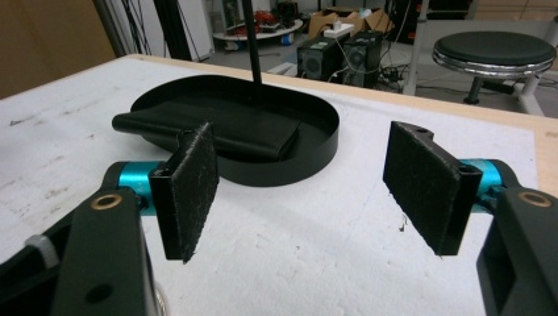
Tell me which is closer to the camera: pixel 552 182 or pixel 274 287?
pixel 274 287

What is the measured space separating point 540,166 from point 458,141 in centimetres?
7.1

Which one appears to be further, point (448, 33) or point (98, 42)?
point (98, 42)

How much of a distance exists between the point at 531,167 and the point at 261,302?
27.5 cm

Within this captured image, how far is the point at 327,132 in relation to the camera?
0.344 meters

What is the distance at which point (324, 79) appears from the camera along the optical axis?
1.674 metres

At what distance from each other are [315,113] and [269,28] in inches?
109.87

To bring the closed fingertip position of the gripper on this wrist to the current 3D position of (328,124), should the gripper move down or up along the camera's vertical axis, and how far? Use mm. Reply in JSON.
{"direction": "up", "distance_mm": 47}

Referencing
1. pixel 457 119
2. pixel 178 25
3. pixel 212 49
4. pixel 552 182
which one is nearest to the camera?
pixel 552 182

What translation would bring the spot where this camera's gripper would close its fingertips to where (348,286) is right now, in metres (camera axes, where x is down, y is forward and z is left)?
(0.080, 0.079, -0.038)

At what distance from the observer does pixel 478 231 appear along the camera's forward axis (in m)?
0.217

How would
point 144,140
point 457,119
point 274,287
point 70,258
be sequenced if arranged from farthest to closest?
point 144,140
point 457,119
point 274,287
point 70,258

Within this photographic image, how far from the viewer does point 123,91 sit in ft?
1.703

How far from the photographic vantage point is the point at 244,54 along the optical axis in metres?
2.739

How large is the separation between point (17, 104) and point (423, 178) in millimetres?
679

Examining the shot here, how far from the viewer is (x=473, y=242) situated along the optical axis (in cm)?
21.0

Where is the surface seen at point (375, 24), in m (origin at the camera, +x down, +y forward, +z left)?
(-1.098, 2.346, -0.798)

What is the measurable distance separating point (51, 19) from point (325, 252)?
2034 millimetres

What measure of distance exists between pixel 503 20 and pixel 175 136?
1.776 metres

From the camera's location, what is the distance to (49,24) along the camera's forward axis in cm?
156.1

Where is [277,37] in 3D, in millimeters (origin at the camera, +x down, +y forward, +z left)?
(-1303, 3101, 19)

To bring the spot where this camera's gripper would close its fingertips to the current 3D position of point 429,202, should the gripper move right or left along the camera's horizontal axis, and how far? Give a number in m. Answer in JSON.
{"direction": "right", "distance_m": 0.036}

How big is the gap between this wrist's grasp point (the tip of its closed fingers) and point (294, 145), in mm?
217

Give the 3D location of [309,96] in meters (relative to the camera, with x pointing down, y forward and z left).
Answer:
(-0.077, 0.362, -0.039)

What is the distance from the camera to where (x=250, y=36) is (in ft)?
1.150

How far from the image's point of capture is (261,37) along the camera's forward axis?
2814 mm

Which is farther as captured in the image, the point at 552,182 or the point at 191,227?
the point at 552,182
